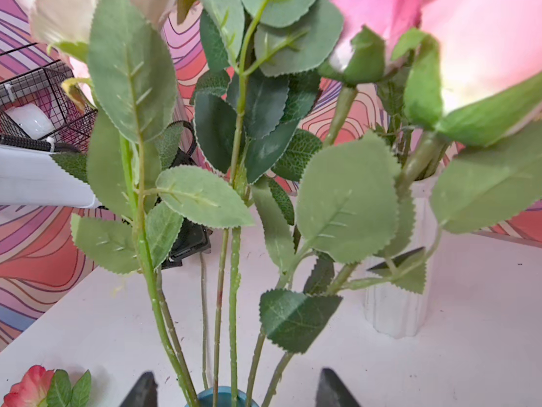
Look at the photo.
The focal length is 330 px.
- What is the depth separation between pixel [7, 106] and pixel [28, 212], the farther of the two in cm? Number only.
= 8.0
- How far into the scene is the white vase at [395, 309], counting from the camera in cm? Number only.
= 47.2
- Report the depth value at pixel [389, 338]. Answer in cm. Number only.
= 50.1
- What's the additional depth of pixel [0, 291] compared with pixel [509, 371] in cm? Number only.
= 12.9
- farther from camera: pixel [97, 244] or pixel [209, 74]?
= pixel [209, 74]
- Distance, pixel [28, 212] to the white vase at [395, 309] in cm? Number only.
= 67.3
- Calculate the distance from pixel [509, 371] to pixel [7, 106]. Answer in cm. Number only.
= 83.6
